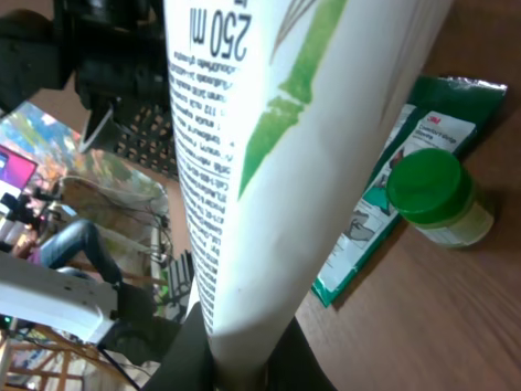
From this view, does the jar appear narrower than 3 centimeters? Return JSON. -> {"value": false}
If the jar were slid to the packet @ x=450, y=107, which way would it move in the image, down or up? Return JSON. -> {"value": "up"}
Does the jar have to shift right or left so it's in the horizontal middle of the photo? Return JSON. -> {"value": "left"}
